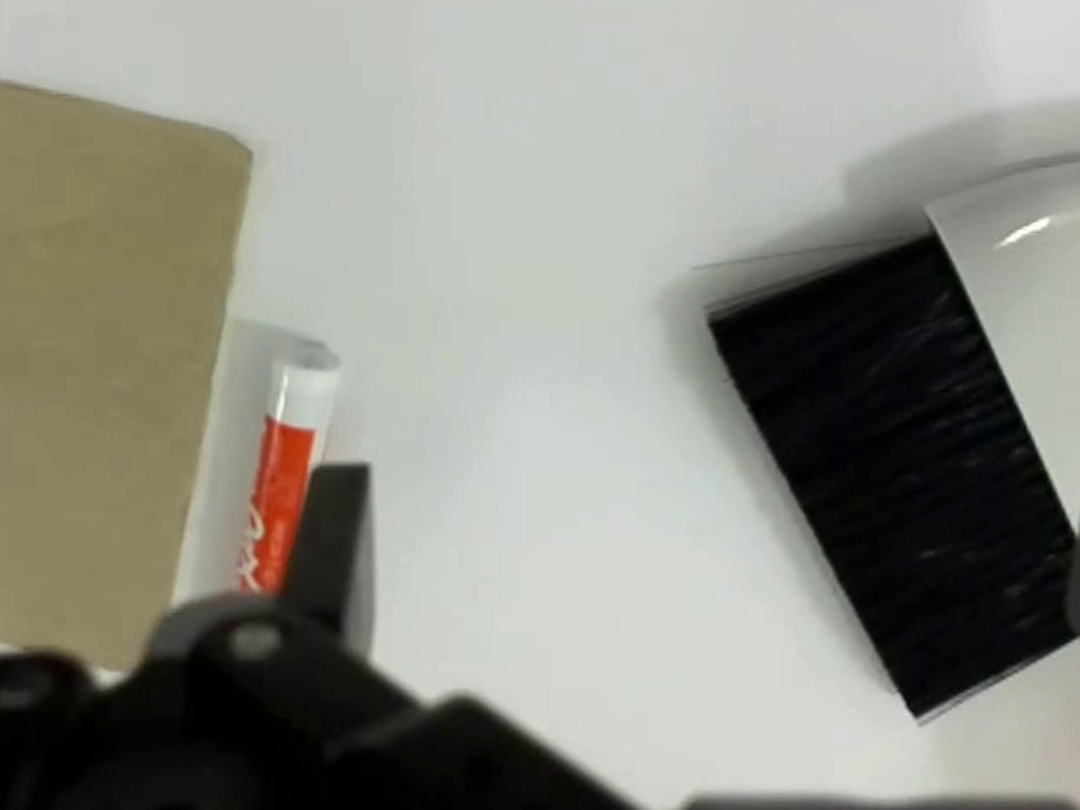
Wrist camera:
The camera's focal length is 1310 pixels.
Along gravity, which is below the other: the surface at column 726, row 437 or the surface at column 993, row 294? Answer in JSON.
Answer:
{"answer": "surface at column 726, row 437"}
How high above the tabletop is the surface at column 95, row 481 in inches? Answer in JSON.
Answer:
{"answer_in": 0}
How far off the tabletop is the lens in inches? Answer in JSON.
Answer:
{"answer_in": 13}
